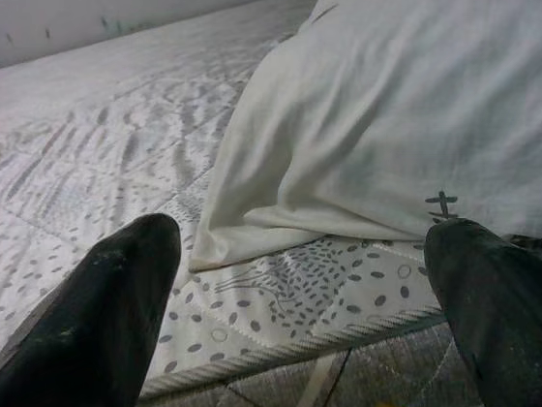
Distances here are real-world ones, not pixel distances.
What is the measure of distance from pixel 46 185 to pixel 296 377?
40.1 cm

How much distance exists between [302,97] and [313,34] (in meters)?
0.06

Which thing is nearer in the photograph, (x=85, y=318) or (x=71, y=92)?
(x=85, y=318)

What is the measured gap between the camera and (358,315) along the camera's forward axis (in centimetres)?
23.1

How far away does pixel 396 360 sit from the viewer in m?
0.22

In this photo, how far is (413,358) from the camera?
219mm

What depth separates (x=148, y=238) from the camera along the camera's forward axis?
3.33 inches

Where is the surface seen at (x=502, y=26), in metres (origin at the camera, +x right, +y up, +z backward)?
(0.125, 0.096, -0.210)

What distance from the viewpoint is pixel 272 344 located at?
8.98 inches

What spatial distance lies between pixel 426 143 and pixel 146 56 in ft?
2.87

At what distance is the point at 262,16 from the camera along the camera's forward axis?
1.02 metres

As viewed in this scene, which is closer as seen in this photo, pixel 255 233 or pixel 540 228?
pixel 540 228

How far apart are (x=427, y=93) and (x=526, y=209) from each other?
8.5 cm

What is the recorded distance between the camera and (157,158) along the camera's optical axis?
467 millimetres

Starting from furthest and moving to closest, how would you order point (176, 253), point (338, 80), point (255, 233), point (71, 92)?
point (71, 92) → point (255, 233) → point (338, 80) → point (176, 253)

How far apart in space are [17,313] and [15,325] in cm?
1.3

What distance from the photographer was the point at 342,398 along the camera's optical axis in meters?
0.22

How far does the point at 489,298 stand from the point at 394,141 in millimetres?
177

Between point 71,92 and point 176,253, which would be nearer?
point 176,253

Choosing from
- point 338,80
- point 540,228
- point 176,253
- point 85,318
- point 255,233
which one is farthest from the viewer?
point 255,233

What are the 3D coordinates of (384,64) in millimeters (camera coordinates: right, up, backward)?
(69, 84, -237)

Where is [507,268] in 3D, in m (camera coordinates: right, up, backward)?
(0.042, -0.012, -0.069)

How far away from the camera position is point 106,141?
1.808ft
